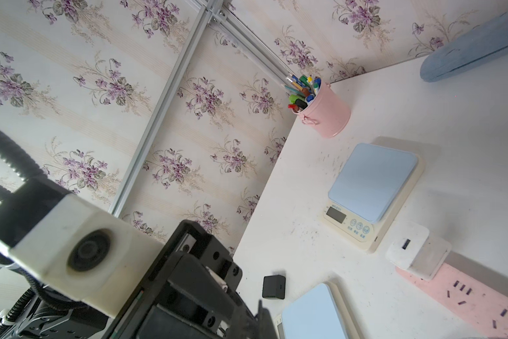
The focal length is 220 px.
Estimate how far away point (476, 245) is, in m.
0.280
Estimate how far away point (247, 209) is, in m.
0.831
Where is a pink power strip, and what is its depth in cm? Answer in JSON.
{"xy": [498, 317], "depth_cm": 22.7}
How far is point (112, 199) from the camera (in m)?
0.635
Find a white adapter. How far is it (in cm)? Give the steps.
Position in the image: (417, 251)
Edges: (405, 270), (426, 228)
Size in the image = √((426 − 405)² + (270 − 228)²) = 47 px
True size ≈ 5.2 cm
Distance = focal length × true size / size in the image = 220 × 5.2 / 47 = 24.3 cm
